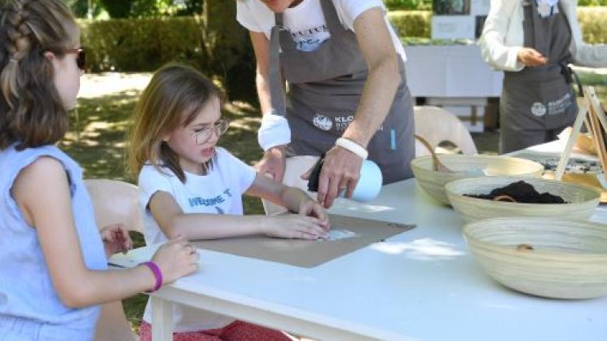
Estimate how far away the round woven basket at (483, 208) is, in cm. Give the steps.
Edges: (446, 196), (600, 194)
Physical span: about 32.5 cm
Span in the image = sqrt((600 - 446)^2 + (196 - 194)^2) = 154 px
Focal length: about 890 px
Distance = focal length * physical span / span in the image = 890 * 32.5 / 154 = 187.8 cm
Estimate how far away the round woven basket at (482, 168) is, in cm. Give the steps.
Edges: (416, 181), (543, 172)
Physical span: about 34.2 cm
Span in the image = sqrt((543 - 416)^2 + (181 - 172)^2) = 127 px
Distance = focal length * physical span / span in the image = 890 * 34.2 / 127 = 239.7 cm
